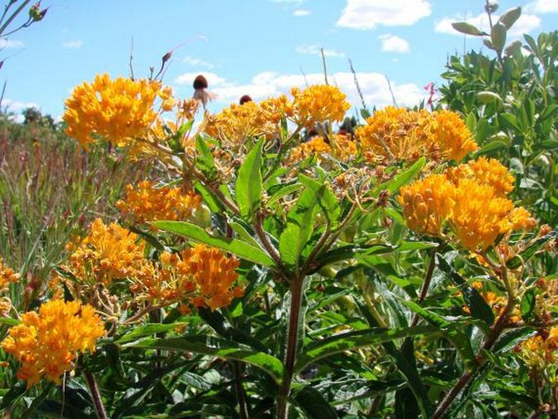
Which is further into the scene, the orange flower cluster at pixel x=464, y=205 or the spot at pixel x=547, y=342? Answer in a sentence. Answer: As for the orange flower cluster at pixel x=464, y=205 and the spot at pixel x=547, y=342, the farther away is the spot at pixel x=547, y=342.
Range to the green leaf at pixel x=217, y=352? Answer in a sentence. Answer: Seen from the camera, the green leaf at pixel x=217, y=352 lies at a depth of 17.1 in.
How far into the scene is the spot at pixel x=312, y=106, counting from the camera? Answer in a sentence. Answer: The z-distance from the camera to the spot at pixel x=312, y=106 is 21.7 in.
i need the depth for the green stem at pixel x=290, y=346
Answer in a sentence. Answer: The picture puts the green stem at pixel x=290, y=346 at a depth of 18.4 in.
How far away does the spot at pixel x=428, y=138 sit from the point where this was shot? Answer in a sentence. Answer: In this image, the depth of the spot at pixel x=428, y=138 is roughly 20.4 in.
